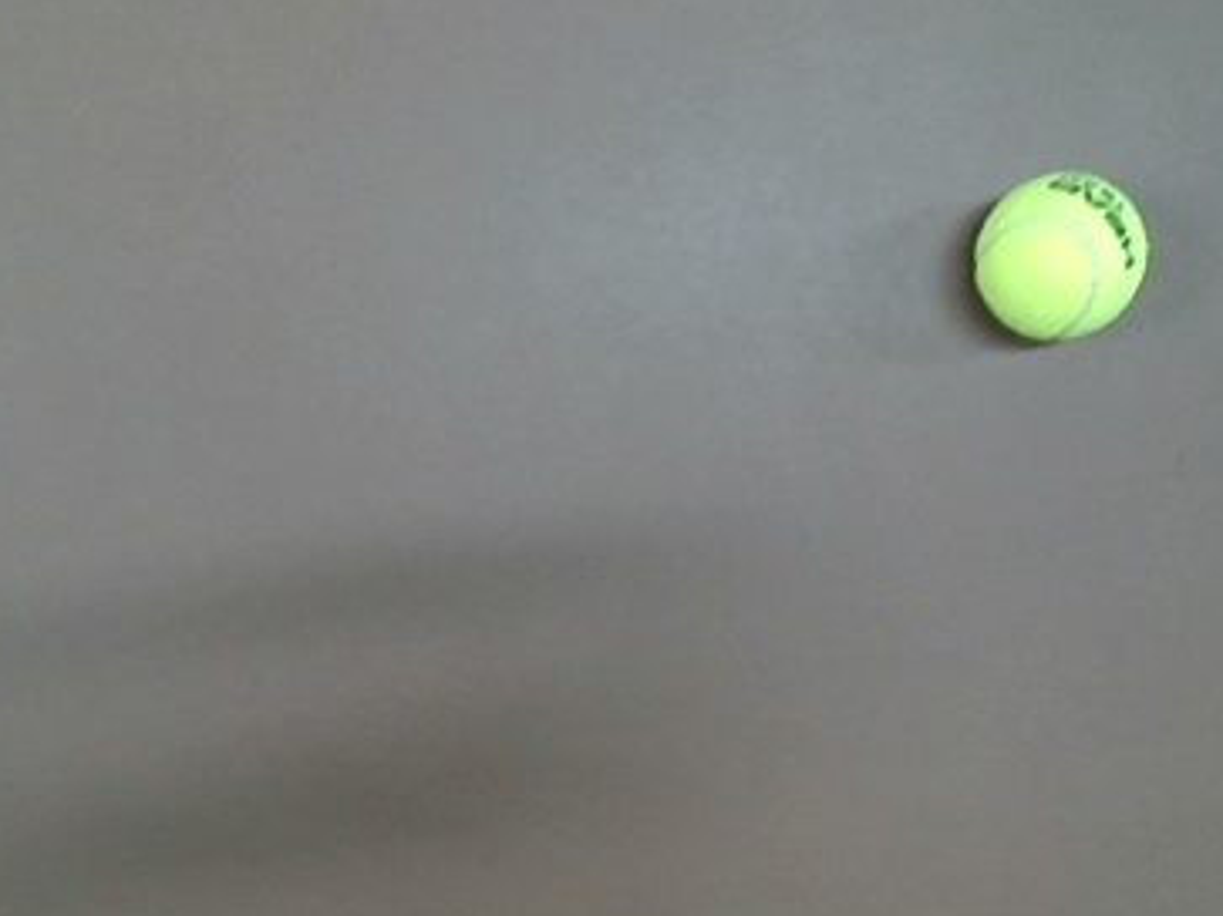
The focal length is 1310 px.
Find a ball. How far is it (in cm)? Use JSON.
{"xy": [1066, 244], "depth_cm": 51.0}
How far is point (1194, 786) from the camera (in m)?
0.599
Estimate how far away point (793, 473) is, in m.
0.580
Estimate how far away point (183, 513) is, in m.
0.590
